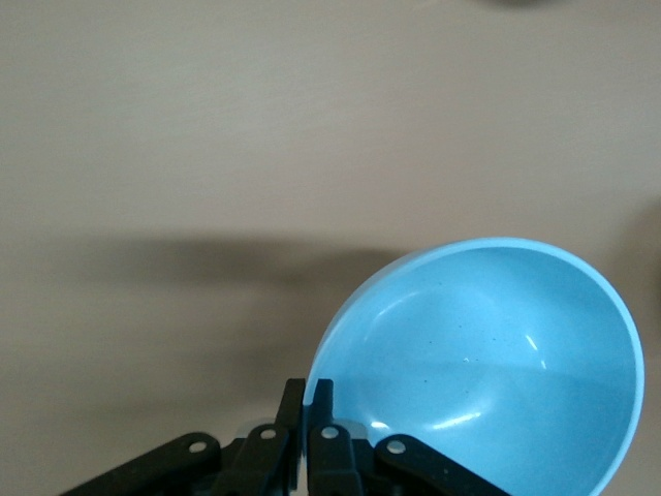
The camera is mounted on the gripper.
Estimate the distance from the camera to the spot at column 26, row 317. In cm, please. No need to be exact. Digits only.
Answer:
23
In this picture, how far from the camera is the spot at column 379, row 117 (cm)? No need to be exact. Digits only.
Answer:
24
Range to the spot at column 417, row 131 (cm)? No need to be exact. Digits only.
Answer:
25
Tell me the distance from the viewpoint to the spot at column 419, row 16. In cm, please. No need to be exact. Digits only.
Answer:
24
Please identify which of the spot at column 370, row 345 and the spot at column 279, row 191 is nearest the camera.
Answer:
spot at column 370, row 345
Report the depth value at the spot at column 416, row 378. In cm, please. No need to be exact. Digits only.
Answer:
18
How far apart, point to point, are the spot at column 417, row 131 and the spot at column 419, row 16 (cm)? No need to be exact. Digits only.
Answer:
7
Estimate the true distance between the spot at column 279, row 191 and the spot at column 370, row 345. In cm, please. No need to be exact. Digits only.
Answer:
12
